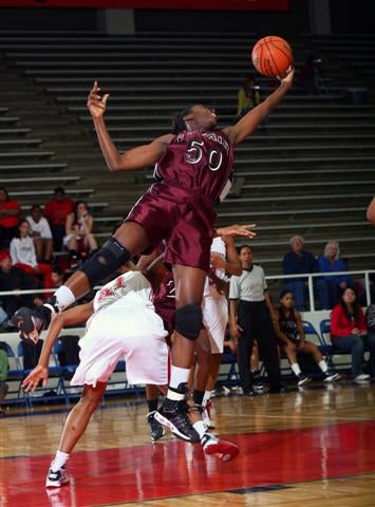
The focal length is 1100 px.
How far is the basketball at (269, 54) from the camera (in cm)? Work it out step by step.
Edge pixels: (272, 35), (272, 77)
Physical size ≈ 26.9 cm
Size in the image = 77 − 35 = 42 px
Depth = focal length × physical size / size in the image = 1100 × 26.9 / 42 = 704.5 cm
